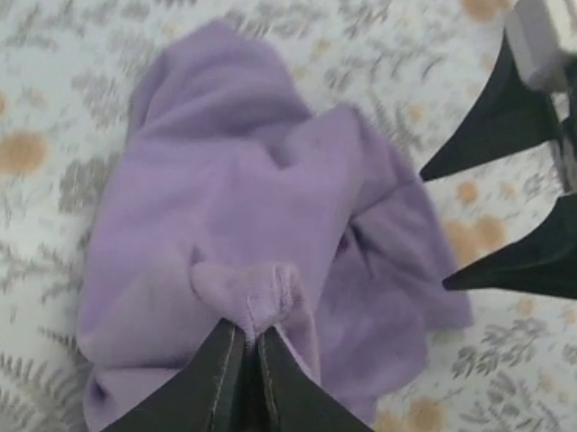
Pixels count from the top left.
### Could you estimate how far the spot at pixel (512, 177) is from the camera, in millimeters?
553 millimeters

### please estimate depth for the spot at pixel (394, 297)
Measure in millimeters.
433 millimeters

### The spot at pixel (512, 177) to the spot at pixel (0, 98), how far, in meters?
0.420 meters

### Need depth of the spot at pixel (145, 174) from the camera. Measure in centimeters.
36.4 centimeters

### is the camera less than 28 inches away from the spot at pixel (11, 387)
Yep

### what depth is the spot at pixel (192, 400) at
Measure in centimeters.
9.2 centimeters

